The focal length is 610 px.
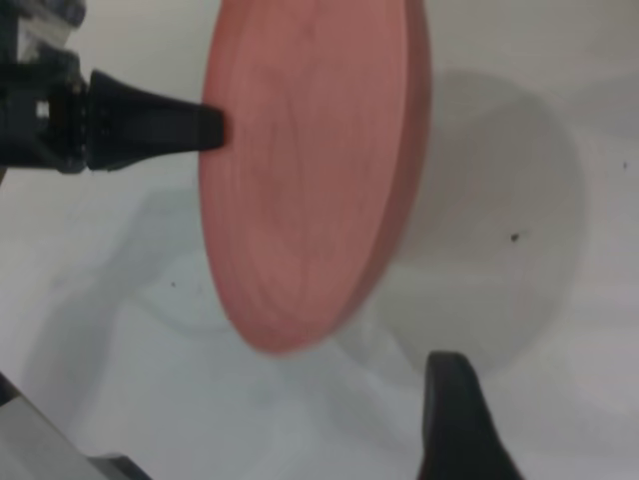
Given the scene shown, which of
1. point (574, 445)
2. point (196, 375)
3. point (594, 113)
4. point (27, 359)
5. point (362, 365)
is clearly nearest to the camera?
point (574, 445)

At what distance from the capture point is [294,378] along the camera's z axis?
0.42 meters

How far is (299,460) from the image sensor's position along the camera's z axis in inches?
15.47

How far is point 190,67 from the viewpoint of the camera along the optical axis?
64.5 cm

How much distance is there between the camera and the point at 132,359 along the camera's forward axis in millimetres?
536

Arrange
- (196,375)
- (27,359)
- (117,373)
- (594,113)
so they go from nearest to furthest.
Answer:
(594,113) < (196,375) < (117,373) < (27,359)

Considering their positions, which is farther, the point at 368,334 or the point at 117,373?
the point at 117,373

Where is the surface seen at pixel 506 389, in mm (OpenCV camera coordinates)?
(103, 77, 326)

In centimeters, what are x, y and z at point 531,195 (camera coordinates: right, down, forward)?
(12.6, -2.9, 35.6)

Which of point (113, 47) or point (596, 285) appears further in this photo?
point (113, 47)

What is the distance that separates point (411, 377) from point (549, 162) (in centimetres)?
15.0

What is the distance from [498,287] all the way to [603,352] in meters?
0.07

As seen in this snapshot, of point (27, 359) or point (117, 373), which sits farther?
point (27, 359)

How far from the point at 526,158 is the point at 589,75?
0.193 feet

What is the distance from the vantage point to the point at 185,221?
0.56 meters

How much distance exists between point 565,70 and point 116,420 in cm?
43.7

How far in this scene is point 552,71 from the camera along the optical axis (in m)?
0.38

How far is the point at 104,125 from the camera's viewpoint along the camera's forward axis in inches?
13.18

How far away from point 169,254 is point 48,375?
0.619 feet

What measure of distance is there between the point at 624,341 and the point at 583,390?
0.102 ft

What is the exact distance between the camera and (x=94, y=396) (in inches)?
21.78

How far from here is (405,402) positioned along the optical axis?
0.36 meters

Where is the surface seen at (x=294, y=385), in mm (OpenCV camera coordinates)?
(-14, 96, 416)
